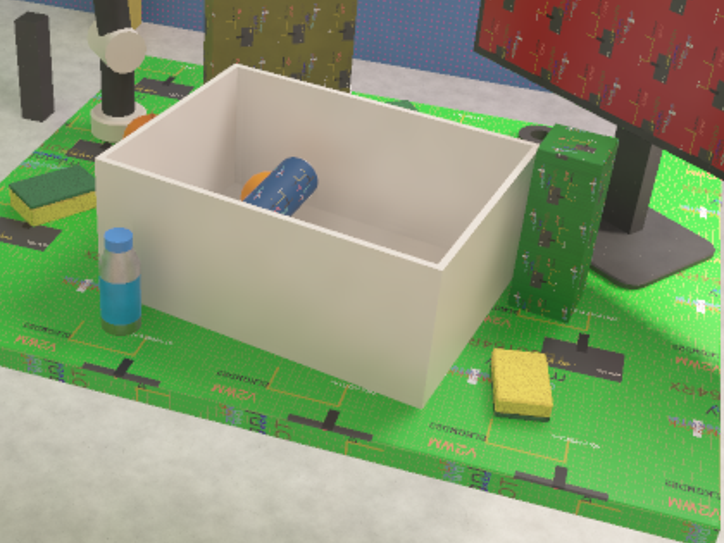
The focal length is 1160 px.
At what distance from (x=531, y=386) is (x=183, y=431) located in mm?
1414

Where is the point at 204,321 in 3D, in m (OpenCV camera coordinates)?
(-0.174, 0.055, 1.266)

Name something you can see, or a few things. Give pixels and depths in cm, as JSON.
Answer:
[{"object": "sponge", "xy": [54, 195], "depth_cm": 141.5}, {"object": "box", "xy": [561, 221], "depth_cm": 127.7}, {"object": "monitor", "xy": [707, 19], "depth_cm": 129.9}]

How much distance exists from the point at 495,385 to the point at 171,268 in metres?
0.36

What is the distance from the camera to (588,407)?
47.99 inches

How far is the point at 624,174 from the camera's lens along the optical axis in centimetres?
147.1

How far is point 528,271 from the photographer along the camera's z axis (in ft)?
4.34

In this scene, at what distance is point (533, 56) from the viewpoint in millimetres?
1519

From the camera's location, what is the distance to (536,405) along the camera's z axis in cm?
118.0

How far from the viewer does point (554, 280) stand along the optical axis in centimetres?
131.6

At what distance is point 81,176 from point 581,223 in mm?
626

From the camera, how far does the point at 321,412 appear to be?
1172 millimetres

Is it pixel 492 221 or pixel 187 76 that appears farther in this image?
pixel 187 76

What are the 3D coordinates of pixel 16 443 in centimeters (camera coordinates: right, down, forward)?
(-72.9, 36.5, 239.7)

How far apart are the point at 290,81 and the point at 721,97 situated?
494mm

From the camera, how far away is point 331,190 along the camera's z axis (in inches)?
58.04
